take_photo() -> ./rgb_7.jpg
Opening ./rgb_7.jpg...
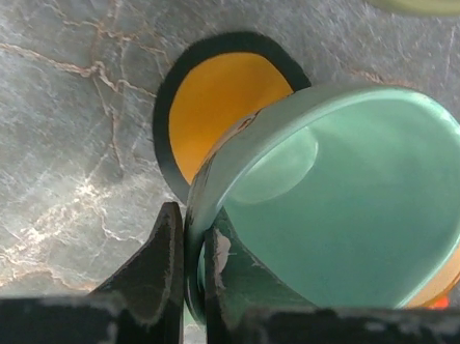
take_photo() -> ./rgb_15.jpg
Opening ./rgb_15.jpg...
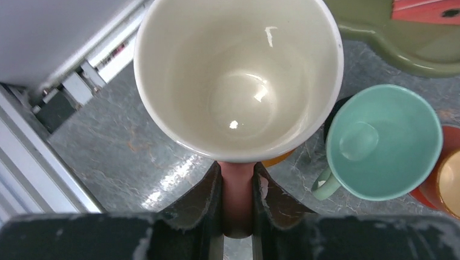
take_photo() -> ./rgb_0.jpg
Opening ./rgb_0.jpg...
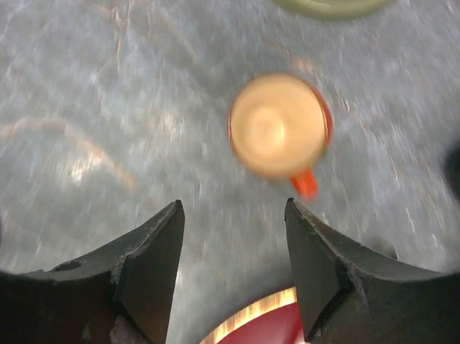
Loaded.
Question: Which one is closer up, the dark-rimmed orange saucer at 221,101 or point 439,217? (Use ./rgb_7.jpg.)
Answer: point 439,217

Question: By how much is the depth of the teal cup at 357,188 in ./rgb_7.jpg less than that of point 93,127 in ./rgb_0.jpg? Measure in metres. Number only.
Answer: 0.072

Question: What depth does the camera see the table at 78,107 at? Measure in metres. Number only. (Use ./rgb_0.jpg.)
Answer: 0.241

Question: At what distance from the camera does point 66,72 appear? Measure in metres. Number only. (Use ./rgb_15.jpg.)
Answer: 0.313

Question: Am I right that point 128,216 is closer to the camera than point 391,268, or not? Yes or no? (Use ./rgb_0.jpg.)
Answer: no

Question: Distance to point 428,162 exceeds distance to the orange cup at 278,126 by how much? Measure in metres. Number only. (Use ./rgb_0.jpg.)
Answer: 0.070

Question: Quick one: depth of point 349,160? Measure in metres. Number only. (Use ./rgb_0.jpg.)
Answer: 0.259

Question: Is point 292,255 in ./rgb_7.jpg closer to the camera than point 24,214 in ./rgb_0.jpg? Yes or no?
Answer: yes

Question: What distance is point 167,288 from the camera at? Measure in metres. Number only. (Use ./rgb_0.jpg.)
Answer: 0.115

